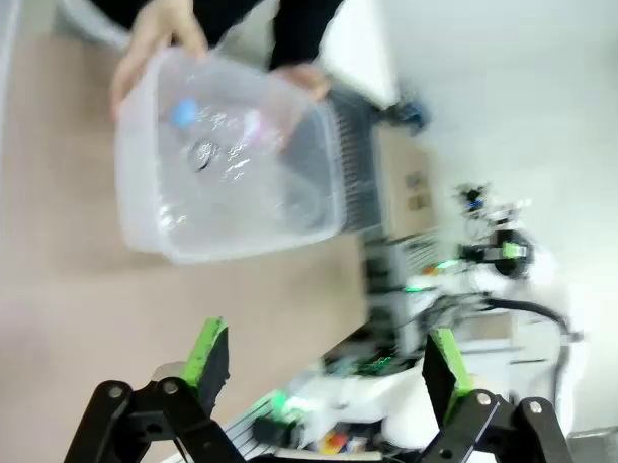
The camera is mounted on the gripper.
Q1. Less than 0.1 metres between the lens and point (23, 167)? Answer yes or no.
A1. No

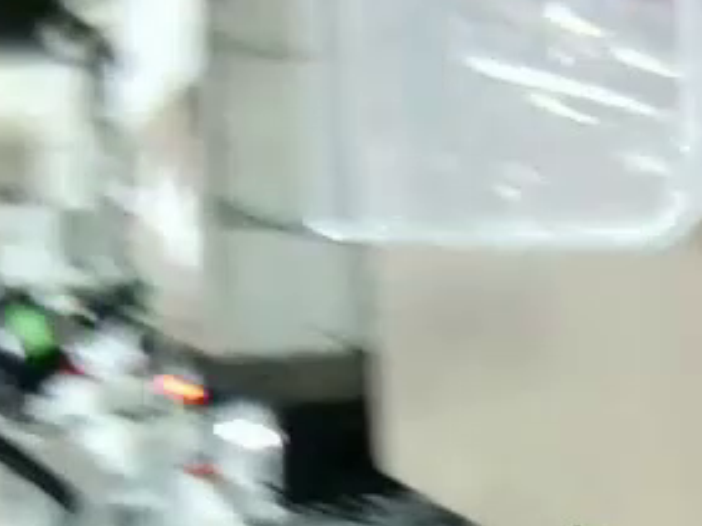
Q2. Less than 2.9 metres between the lens and point (174, 127)? Answer yes or no.
A2. Yes

